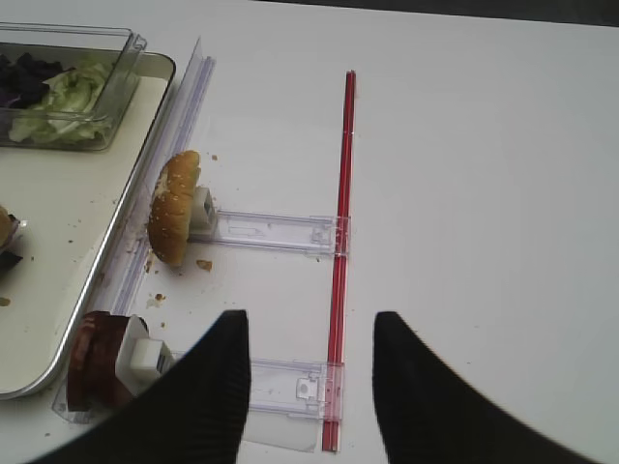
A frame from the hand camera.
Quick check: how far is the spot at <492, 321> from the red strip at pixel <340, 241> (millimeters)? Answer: 135mm
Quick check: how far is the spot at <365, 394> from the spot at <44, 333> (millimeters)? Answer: 236mm
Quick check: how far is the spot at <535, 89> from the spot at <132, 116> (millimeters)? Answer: 441mm
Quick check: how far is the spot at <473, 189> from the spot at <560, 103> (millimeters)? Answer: 177mm
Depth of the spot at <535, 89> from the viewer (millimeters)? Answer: 539mm
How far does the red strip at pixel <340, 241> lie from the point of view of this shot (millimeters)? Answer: 406mm
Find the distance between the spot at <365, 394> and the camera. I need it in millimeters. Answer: 330mm
